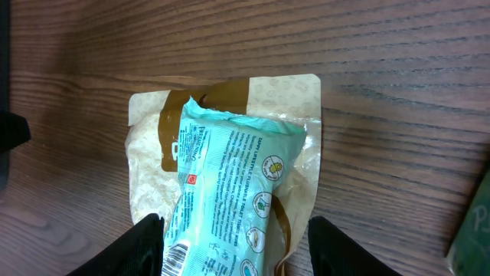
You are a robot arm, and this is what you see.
### Would a rightward motion of the gripper carry it away from the beige packet seen at x=278, y=98?
1: Yes 2: No
2

### What is the camera-frame offset (left/right, up/down, forward/back) of the snack bag seen at x=239, y=152 relative to the beige packet seen at x=278, y=98?
1: left 2.4cm, down 3.1cm, back 2.6cm 2: right 2.4cm, down 3.1cm, back 2.6cm 3: right 2.4cm, up 3.1cm, back 2.6cm 4: left 2.4cm, up 3.1cm, back 2.6cm
1

